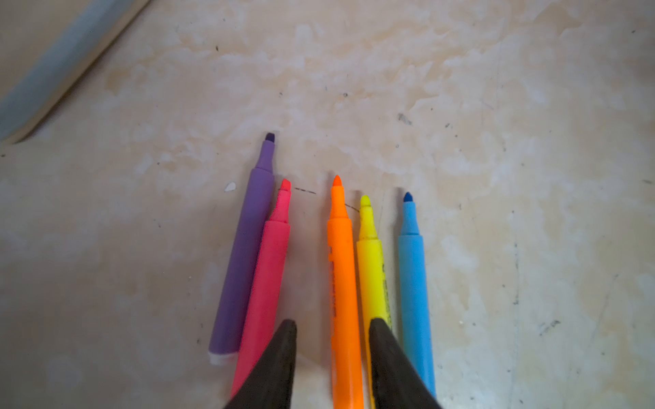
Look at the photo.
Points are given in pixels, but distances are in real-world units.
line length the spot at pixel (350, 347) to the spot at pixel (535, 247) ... 133mm
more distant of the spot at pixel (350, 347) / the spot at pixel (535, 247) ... The spot at pixel (535, 247)
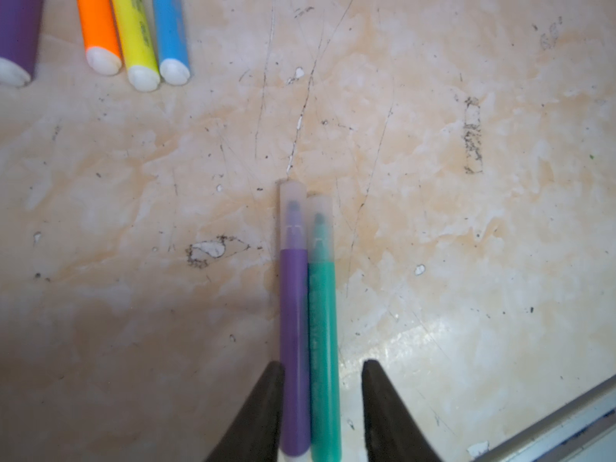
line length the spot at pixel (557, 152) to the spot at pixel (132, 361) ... 304mm
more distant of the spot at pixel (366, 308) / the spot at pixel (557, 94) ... The spot at pixel (557, 94)
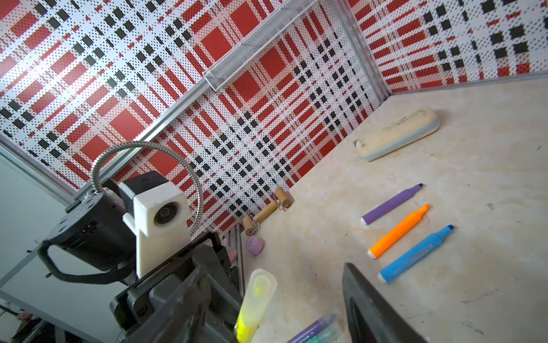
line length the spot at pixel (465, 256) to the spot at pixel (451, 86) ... 499mm
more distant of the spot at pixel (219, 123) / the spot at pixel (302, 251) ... The spot at pixel (219, 123)
